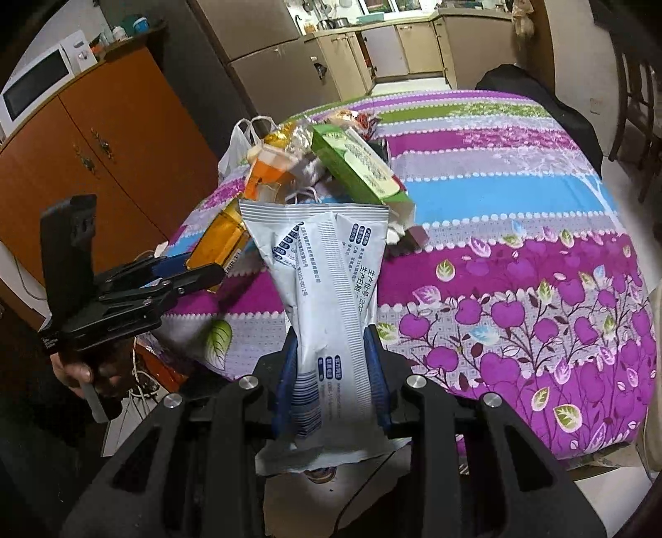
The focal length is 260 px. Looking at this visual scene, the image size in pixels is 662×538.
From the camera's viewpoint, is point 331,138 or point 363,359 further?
point 331,138

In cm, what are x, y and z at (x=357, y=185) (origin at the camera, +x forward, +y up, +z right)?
(20.0, 6.9, 2.2)

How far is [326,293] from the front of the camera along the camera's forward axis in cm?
10.1

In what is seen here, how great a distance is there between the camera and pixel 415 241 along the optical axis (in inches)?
7.30

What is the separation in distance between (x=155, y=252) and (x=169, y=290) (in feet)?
2.54

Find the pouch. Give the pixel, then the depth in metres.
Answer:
(327, 282), 0.103 metres

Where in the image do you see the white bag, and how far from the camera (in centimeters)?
(238, 145), 67.3 centimeters

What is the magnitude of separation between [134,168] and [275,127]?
1.685ft

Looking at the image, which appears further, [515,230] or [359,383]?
[515,230]

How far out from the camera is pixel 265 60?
2.458ft

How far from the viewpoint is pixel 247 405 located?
0.217 feet

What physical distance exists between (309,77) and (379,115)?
38.45 inches

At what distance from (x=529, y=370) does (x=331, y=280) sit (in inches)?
5.17

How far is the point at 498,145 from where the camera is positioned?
0.23 metres

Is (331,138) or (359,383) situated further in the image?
(331,138)

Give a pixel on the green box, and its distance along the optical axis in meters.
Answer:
[356, 165], 0.202 meters

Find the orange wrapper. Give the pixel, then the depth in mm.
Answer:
(265,174), 233 mm

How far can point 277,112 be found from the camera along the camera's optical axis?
0.89 metres

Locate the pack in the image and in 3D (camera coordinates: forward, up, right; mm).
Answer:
(219, 244), at (195, 20, -92)

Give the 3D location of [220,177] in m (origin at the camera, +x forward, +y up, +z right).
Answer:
(0.779, 0.315, -0.380)

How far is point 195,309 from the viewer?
238 millimetres

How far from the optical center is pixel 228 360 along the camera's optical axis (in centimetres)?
18.8
